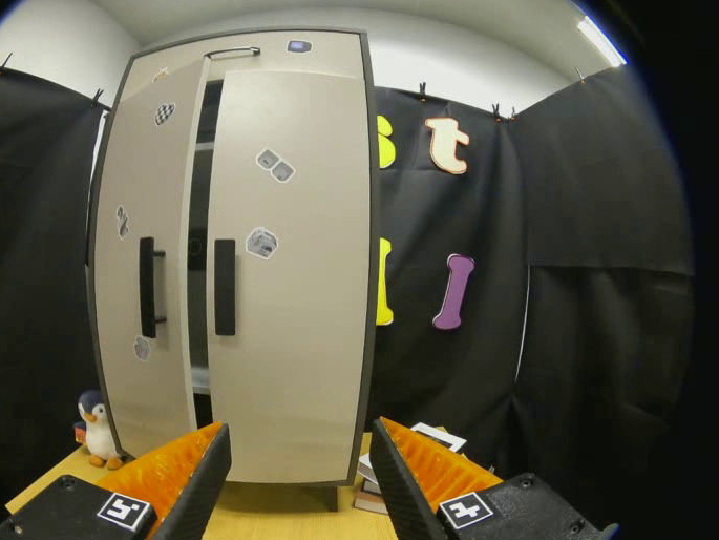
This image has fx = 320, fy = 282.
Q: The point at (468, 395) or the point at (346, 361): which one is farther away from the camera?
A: point at (468, 395)
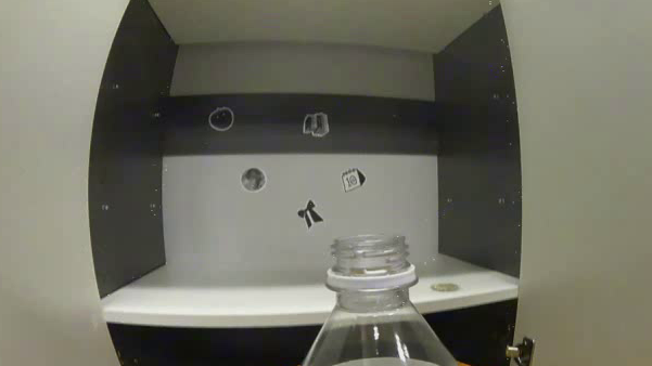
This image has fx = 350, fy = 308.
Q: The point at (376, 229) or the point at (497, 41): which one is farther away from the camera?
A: point at (376, 229)
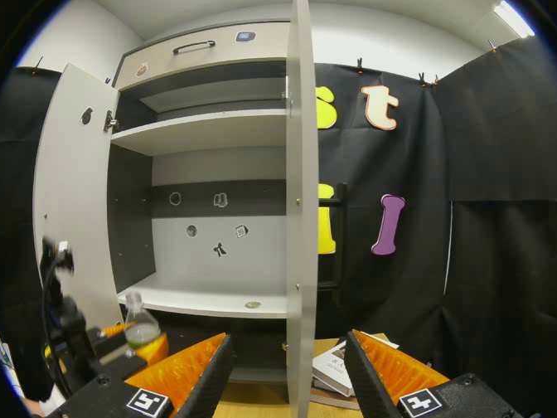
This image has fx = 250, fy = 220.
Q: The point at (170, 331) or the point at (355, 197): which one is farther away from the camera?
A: point at (355, 197)
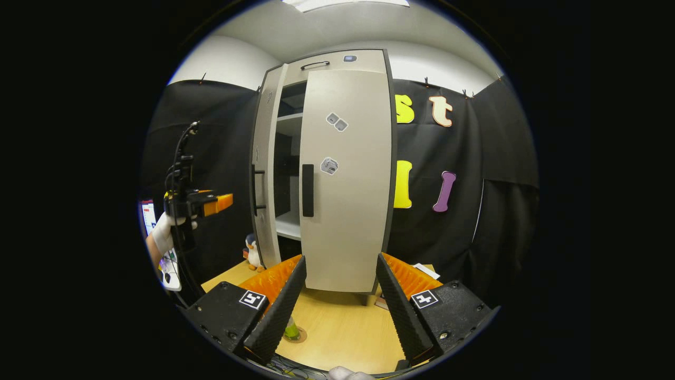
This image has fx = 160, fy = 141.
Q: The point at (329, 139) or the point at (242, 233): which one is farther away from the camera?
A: point at (242, 233)
